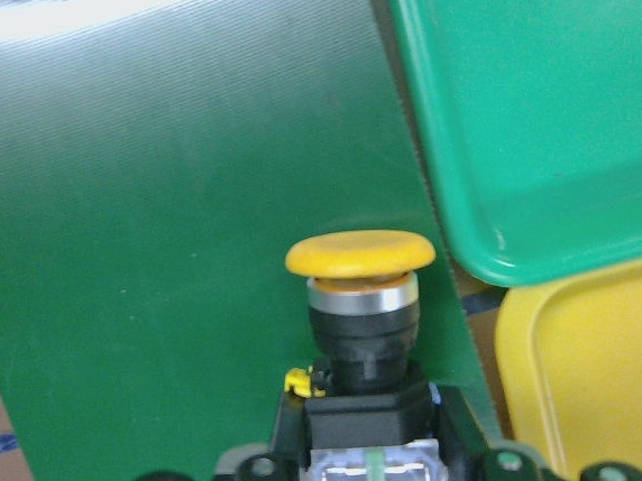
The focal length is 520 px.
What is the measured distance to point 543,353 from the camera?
0.23m

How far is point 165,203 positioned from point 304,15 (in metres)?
0.07

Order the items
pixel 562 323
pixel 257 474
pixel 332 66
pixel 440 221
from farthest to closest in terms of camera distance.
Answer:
1. pixel 562 323
2. pixel 440 221
3. pixel 332 66
4. pixel 257 474

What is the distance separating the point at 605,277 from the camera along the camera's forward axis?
0.702 ft

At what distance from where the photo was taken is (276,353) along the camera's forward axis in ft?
0.57

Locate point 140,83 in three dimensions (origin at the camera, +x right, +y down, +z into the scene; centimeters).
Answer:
(-5.7, -5.0, 16.5)

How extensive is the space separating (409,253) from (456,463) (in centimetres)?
5.2

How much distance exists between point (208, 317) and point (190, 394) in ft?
0.09

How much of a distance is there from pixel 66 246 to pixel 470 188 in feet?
0.50

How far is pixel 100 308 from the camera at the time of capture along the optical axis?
17.4 centimetres

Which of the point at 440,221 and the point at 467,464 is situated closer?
the point at 467,464

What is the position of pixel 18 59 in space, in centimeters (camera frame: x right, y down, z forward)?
(-9.6, -5.7, 16.5)

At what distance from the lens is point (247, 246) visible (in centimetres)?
17.0

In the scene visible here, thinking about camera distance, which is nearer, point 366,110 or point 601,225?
point 366,110

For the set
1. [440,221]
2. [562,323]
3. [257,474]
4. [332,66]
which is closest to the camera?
[257,474]

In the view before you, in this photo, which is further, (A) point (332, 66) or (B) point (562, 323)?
(B) point (562, 323)

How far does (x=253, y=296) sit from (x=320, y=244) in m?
0.04

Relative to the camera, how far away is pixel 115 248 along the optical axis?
172 millimetres

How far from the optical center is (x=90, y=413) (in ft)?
0.58

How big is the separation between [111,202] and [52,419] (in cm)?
7.7

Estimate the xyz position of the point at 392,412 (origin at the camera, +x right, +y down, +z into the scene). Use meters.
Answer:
(0.018, 0.044, 0.134)

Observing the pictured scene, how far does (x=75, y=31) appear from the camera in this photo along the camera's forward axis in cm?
16.4

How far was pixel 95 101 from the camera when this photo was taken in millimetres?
166
